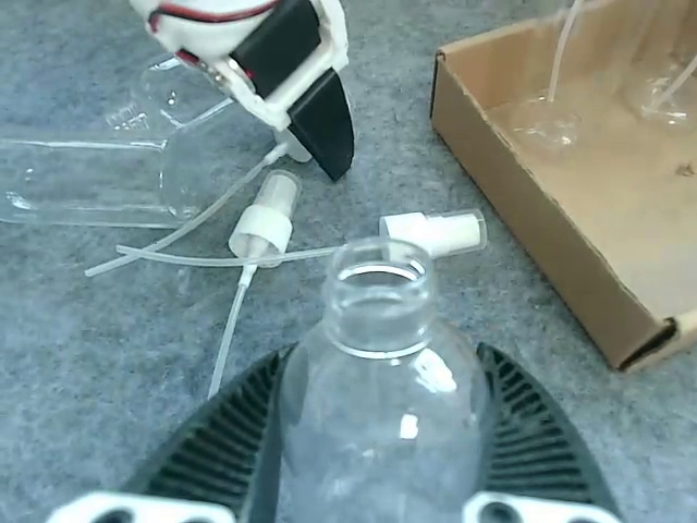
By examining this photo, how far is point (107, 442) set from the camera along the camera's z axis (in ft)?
0.571

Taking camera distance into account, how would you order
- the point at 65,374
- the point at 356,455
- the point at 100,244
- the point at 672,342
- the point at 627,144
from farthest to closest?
the point at 627,144 → the point at 100,244 → the point at 65,374 → the point at 672,342 → the point at 356,455

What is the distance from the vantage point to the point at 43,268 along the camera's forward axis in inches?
8.47

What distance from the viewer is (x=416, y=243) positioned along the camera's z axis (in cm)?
19.4

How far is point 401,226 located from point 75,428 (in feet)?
0.462

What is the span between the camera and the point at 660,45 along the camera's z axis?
0.277 metres

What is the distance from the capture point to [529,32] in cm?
22.9

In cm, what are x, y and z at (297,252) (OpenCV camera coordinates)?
(-2.8, -0.4, 21.5)

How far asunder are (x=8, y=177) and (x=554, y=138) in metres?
0.274

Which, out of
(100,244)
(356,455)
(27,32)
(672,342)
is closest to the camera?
(356,455)

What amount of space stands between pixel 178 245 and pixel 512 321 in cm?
14.7

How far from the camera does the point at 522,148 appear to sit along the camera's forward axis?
0.243 m

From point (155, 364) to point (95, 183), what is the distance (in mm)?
106

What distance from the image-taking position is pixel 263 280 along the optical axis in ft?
0.684

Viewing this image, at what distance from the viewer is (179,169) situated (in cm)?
24.5

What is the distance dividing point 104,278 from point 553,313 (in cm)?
18.8

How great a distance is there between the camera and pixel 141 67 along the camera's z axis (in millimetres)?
292

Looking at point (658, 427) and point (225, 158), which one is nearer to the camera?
point (658, 427)

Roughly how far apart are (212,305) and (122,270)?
0.046 metres

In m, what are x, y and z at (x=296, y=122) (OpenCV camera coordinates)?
(-0.023, -0.050, 0.174)

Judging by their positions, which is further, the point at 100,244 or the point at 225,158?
the point at 225,158

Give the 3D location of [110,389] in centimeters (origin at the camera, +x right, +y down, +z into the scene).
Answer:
(-9.4, 4.8, 18.5)

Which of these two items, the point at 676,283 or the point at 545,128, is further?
the point at 545,128
